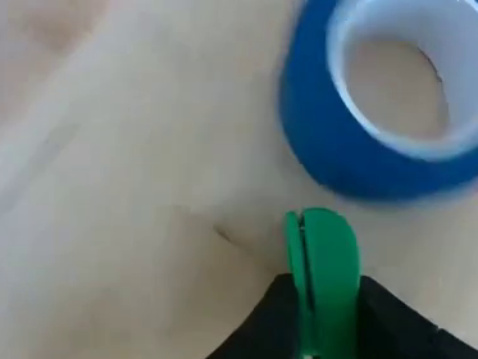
Q: How big is the gap between the gripper tips and the blue tape roll at (410, 95)? I need it in inches.
A: 2.3 inches
Q: sideways + vertical offset from gripper axis to the small green plastic staple remover at (322, 289)
I need it in inches.
A: 0.2 inches left and 0.5 inches up
Q: Where along the depth axis is the small green plastic staple remover at (322, 289), counting from the camera? I need it in inches.
A: 3.5 inches
